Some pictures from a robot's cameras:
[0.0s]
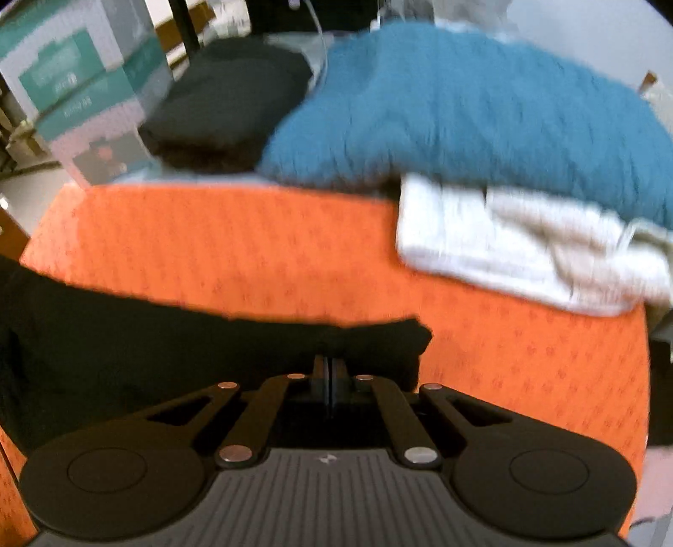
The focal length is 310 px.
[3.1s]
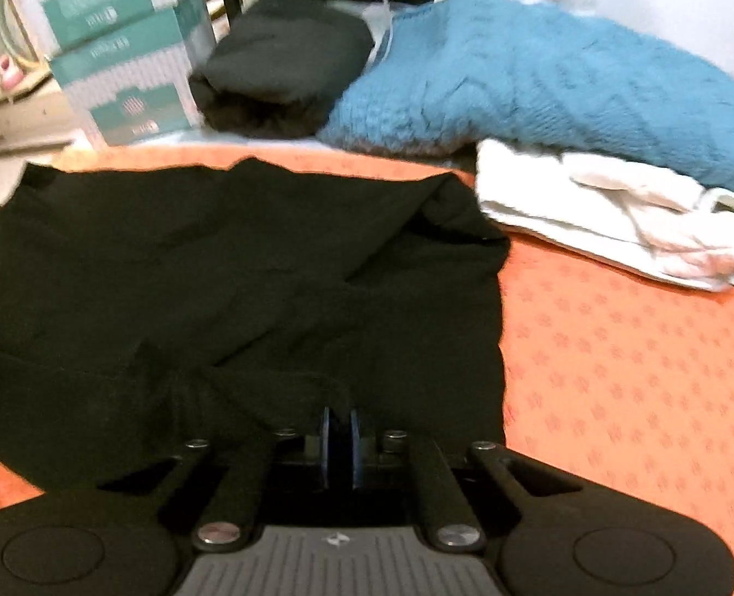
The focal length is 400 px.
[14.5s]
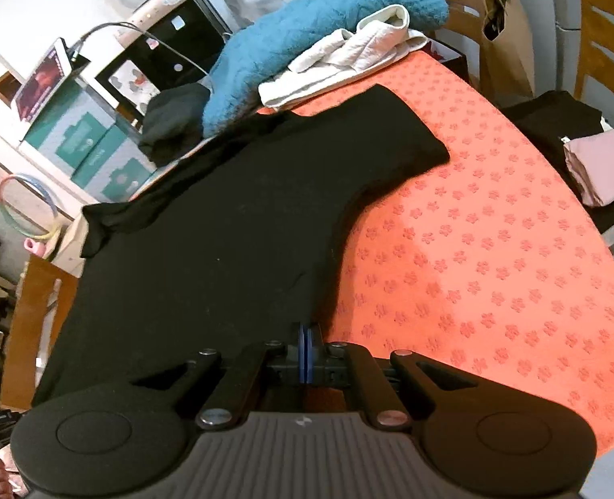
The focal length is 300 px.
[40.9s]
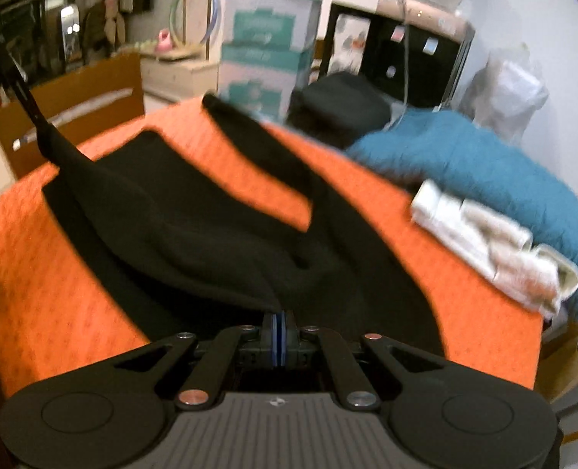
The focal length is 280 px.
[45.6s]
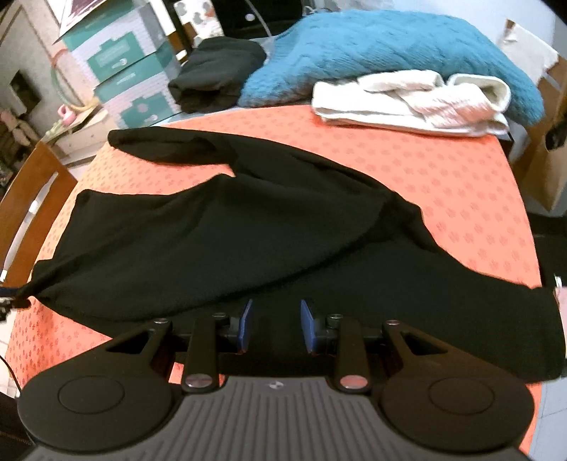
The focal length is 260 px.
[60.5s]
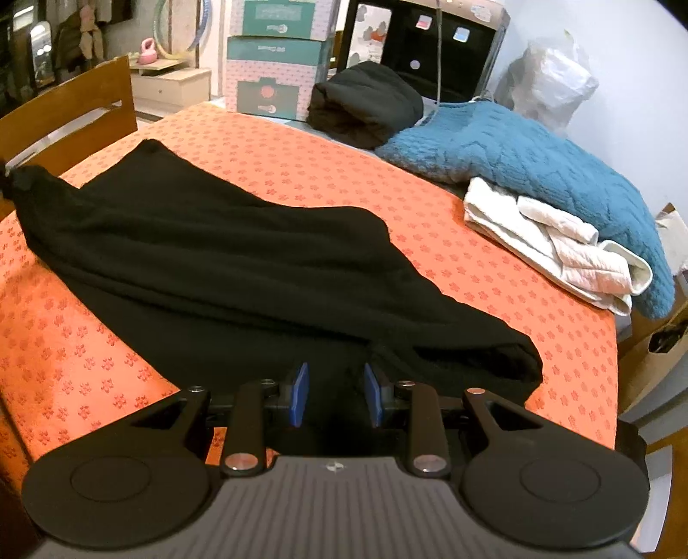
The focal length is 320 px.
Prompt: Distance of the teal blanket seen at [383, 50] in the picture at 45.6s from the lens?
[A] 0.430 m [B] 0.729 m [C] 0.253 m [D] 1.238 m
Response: [C] 0.253 m

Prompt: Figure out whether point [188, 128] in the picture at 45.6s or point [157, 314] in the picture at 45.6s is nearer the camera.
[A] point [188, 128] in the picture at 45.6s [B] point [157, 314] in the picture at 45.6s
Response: [B] point [157, 314] in the picture at 45.6s

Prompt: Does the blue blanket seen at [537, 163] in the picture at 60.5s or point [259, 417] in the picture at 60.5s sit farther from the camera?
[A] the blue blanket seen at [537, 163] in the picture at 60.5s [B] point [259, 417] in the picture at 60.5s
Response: [A] the blue blanket seen at [537, 163] in the picture at 60.5s

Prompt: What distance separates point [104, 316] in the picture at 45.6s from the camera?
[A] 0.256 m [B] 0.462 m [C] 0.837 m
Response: [A] 0.256 m

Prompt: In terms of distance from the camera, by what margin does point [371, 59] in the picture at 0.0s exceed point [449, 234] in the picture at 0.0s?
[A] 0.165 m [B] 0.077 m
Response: [B] 0.077 m

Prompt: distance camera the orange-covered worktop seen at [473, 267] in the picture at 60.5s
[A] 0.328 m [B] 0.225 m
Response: [A] 0.328 m

